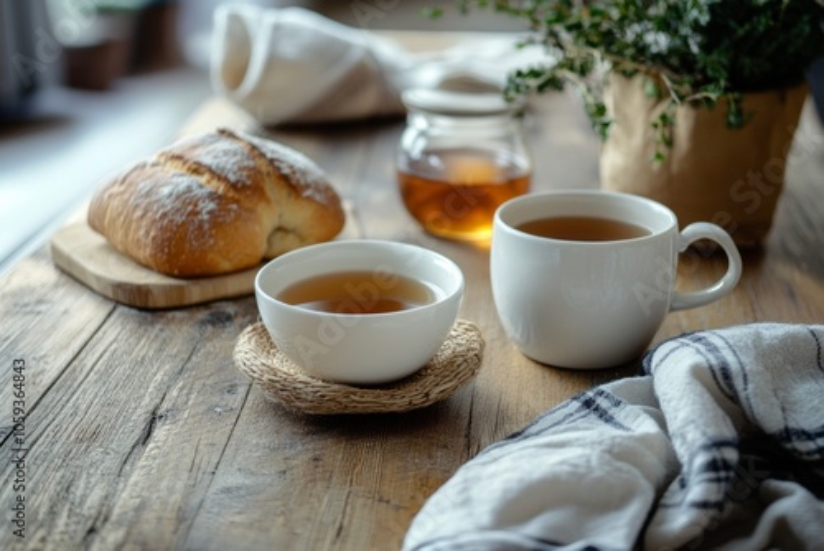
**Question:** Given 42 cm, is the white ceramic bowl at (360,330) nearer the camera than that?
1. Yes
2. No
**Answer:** 2

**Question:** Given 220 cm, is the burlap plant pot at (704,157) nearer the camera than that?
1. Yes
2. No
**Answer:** 1

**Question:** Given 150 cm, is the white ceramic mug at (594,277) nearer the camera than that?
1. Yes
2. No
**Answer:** 1

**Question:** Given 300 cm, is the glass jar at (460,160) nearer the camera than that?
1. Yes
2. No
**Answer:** 1

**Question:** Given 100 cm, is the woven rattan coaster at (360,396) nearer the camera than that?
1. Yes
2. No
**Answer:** 1

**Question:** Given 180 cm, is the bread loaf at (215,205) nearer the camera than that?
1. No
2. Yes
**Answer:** 2

